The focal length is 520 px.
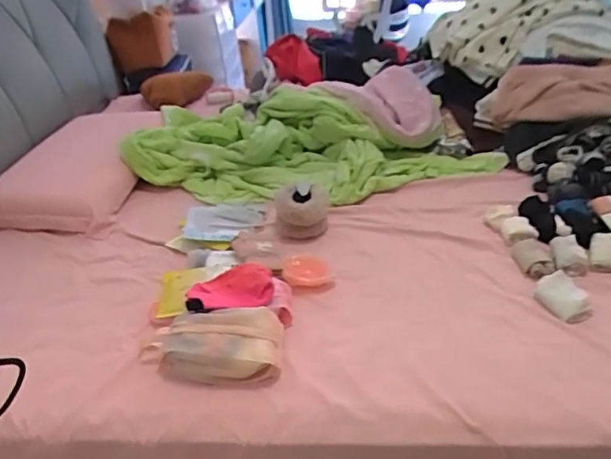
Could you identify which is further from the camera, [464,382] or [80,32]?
[80,32]

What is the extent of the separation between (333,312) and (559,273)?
0.476m

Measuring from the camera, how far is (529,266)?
1.143 meters

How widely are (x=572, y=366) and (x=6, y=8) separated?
7.104ft

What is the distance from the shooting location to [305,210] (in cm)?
133.7

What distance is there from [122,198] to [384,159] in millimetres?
854

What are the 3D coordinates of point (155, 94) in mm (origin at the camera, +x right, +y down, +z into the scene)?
(-752, -674, 2599)

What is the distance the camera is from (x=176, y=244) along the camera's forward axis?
1400mm

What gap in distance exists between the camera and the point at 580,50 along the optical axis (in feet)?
5.163

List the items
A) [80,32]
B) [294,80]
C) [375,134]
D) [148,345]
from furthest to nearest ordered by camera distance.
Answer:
[80,32] > [294,80] > [375,134] > [148,345]

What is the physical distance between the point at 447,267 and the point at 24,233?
1.206 m

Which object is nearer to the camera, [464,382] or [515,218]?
[464,382]

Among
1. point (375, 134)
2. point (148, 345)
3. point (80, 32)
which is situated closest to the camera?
point (148, 345)

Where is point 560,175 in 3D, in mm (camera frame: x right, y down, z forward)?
(682, -145, 1398)

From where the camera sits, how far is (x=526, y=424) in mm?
885

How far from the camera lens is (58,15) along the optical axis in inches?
89.03

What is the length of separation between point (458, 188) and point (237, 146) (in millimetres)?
713

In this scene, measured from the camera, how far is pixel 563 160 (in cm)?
139.3

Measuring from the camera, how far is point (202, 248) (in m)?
1.350

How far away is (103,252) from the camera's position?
4.648ft

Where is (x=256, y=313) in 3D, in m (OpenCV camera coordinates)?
(-0.095, 0.163, 1.008)

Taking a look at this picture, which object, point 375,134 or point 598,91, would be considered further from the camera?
point 375,134

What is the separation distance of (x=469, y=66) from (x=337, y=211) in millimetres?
658
